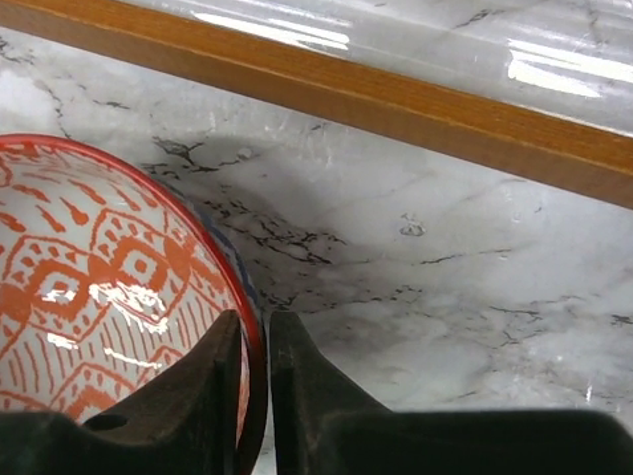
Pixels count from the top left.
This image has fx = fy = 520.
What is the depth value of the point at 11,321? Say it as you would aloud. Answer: seventeen centimetres
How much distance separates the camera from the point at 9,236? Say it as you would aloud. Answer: sixteen centimetres
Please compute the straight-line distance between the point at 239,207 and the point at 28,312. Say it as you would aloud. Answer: eight centimetres
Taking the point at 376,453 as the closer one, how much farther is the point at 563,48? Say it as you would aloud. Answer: eleven centimetres
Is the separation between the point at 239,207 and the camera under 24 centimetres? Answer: yes
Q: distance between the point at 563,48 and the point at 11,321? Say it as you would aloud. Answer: nineteen centimetres
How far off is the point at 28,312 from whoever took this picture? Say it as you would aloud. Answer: seventeen centimetres
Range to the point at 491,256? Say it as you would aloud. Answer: sixteen centimetres
